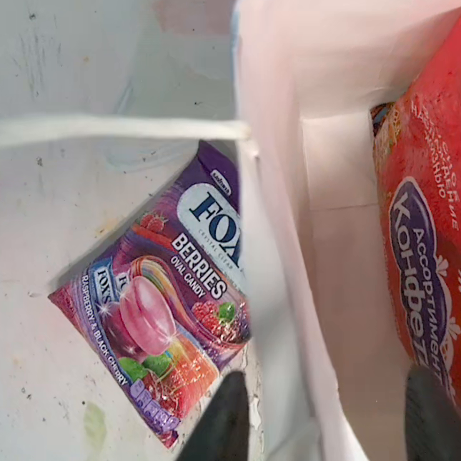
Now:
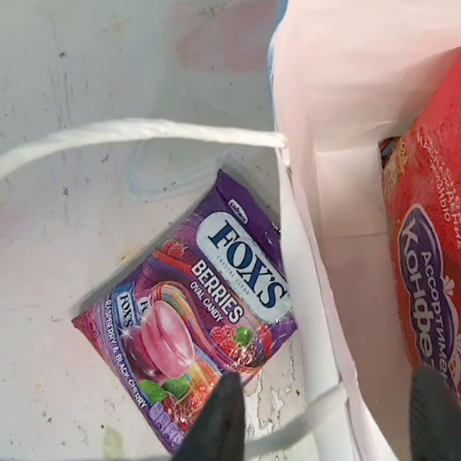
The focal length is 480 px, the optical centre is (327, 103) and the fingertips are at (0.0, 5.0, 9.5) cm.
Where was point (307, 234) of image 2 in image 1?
[276, 230]
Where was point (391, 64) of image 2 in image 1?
[384, 26]
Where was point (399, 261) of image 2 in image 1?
[390, 236]
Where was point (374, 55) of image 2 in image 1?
[365, 15]
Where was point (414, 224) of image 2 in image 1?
[407, 199]
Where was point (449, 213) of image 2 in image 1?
[444, 189]
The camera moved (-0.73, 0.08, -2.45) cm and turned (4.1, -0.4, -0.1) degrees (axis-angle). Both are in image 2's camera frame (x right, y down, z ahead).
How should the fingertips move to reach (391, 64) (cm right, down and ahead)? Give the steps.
In image 1: (384, 26)
Lens distortion: small
With the camera's turn undone = (384, 26) rotated by (-4.1, 0.4, 0.1) degrees = (387, 61)
Shift in x = 387 - 391 = -4 px, too small to triangulate
Depth by eye ~ 26.2 cm
Right of the camera = (x - centre x) * depth / focal length = (391 - 327) * 26.2 / 480 = 3.5 cm
Down from the camera = (y - centre y) * depth / focal length = (64 - 103) * 26.2 / 480 = -2.1 cm
Offset = (right, down, depth) - fingertips = (3.5, -2.1, 26.2) - (0.0, 5.0, 9.5) = (3.5, -7.1, 16.7) cm
If I closed now, would that point be between the fingertips? no
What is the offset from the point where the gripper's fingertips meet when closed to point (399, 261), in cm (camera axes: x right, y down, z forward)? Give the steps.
In image 1: (390, 236)
Lens distortion: small, but non-square pixels can throw off triangulation
Depth by eye ~ 34.5 cm
Right of the camera ~ 5.2 cm
Down from the camera ~ 10.6 cm
Offset = (right, down, depth) - fingertips = (5.2, 10.6, 34.5) - (0.0, 5.0, 9.5) = (5.2, 5.6, 25.0) cm
If I closed now, would that point be between the fingertips? no
